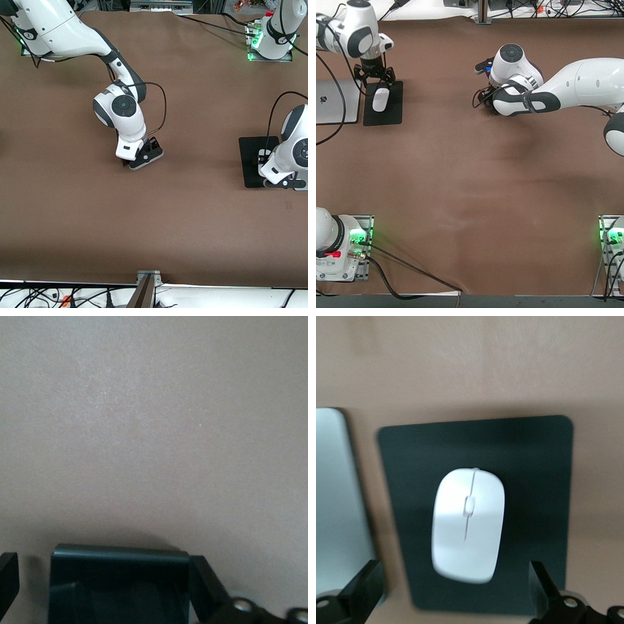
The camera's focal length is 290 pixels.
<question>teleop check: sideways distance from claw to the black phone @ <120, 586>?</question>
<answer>Right by 0.8 cm</answer>
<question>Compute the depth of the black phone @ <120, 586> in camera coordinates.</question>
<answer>14.3 cm</answer>
